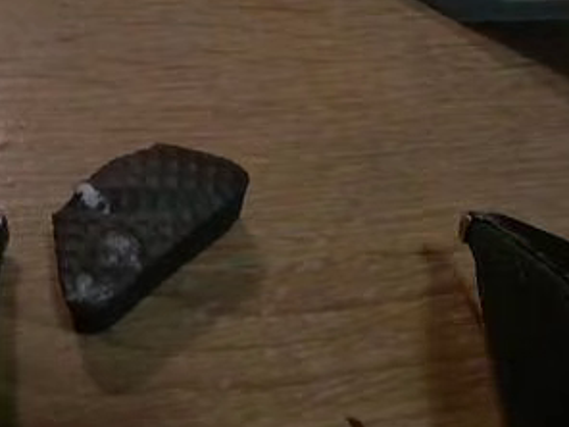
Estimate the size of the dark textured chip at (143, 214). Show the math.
Real span ~ 2.8 cm
Opposite edges: (59, 284), (215, 156)
Apparent span = sqrt((215 - 59)**2 + (284 - 156)**2) = 202 px
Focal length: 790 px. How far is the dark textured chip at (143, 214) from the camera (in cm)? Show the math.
Depth = focal length * real span / apparent span = 790 * 2.8 / 202 = 11.0 cm
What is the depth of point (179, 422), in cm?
10.0
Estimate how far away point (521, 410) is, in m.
0.084
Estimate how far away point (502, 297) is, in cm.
9.1
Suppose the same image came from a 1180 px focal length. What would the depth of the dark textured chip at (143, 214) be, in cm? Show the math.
Depth = focal length * real span / apparent span = 1180 * 2.8 / 202 = 16.4 cm
